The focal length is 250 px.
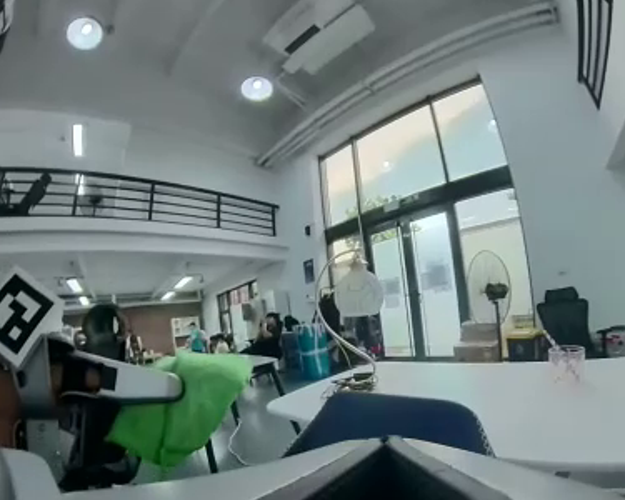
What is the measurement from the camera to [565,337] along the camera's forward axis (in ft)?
4.775

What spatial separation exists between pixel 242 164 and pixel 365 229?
128.48 inches

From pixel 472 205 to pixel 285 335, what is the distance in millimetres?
3750

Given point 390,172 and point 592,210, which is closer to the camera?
point 592,210

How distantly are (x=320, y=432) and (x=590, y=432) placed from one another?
48.0 cm

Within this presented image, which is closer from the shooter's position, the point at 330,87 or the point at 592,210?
the point at 592,210

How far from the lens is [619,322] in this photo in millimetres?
1372

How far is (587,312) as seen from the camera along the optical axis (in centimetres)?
139.6

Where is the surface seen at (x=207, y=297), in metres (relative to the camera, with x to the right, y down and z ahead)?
(-3.456, 1.420, 8.263)

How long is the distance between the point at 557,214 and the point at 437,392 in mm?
3140

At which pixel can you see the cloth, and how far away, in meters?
[202,405], 0.217 meters

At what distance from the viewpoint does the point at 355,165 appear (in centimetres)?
506.4

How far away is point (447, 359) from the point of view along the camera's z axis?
3077 millimetres

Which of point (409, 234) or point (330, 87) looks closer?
point (409, 234)

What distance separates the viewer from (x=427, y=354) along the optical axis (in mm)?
3324

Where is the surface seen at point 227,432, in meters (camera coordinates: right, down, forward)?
(-0.921, 1.667, 2.059)

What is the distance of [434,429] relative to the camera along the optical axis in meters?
0.268

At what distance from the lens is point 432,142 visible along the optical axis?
3892mm
